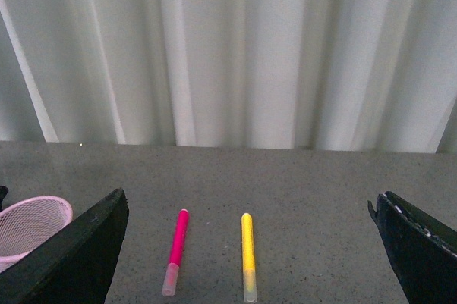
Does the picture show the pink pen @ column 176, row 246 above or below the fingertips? below
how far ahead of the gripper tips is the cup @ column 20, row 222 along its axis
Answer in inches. 6.9 inches
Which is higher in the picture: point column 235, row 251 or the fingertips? the fingertips
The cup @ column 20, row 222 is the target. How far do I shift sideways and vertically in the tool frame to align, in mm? 247 millimetres to the left; 201 millimetres down
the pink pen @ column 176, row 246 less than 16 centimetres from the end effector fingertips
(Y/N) N
